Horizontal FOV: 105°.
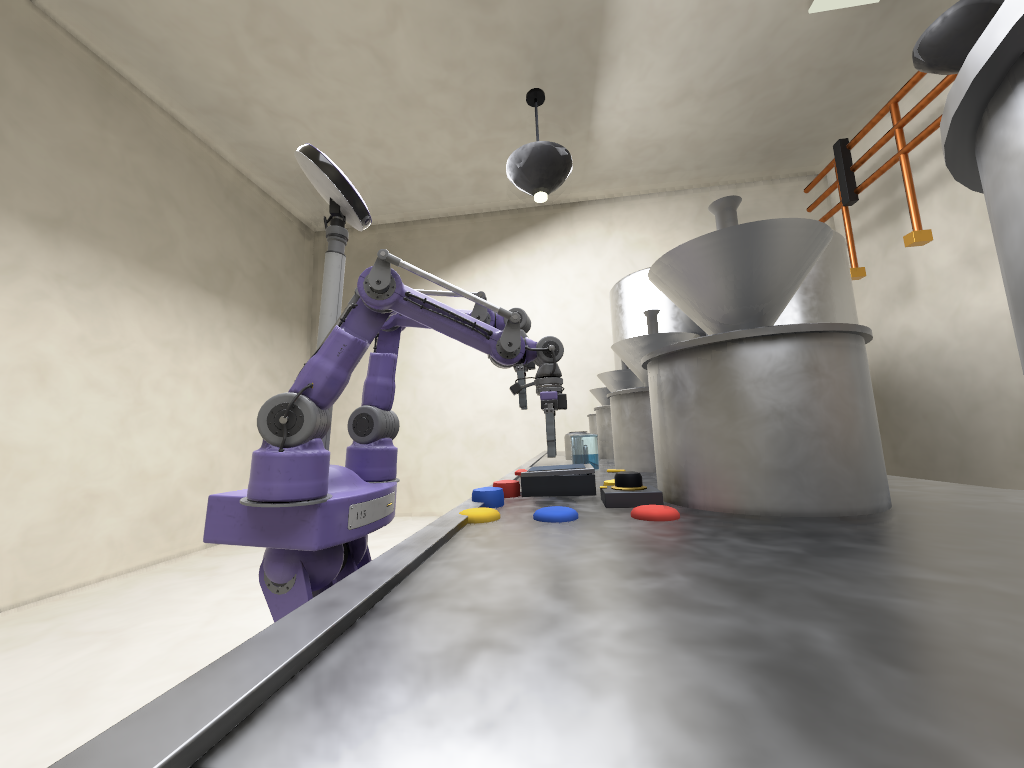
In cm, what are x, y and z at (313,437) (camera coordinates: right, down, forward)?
(-41.9, 11.3, 83.4)

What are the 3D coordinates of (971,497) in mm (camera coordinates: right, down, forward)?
(861, 213, 740)

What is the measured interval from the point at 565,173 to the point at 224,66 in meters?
3.115

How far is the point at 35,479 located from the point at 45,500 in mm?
168

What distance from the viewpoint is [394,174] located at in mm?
4908

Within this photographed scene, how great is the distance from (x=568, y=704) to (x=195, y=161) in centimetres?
576.8

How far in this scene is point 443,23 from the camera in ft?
10.357

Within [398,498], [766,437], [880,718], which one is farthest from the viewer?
[398,498]

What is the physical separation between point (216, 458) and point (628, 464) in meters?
4.520

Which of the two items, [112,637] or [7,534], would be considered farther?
[7,534]

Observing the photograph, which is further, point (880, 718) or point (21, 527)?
point (21, 527)

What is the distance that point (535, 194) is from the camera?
3526 mm

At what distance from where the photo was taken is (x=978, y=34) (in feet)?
7.686

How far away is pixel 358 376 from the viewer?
5727mm

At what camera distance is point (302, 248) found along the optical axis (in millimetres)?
5839

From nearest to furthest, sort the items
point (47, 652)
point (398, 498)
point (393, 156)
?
point (47, 652) → point (393, 156) → point (398, 498)

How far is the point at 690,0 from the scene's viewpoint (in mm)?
3059

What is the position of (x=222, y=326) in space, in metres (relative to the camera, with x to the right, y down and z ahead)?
(-3.211, -0.638, 4.378)

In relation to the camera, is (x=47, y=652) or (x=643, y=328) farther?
(x=643, y=328)

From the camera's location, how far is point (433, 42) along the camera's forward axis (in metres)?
3.304

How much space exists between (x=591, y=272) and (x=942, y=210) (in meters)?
3.417

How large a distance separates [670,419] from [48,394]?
4.229 m

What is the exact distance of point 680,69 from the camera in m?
3.637
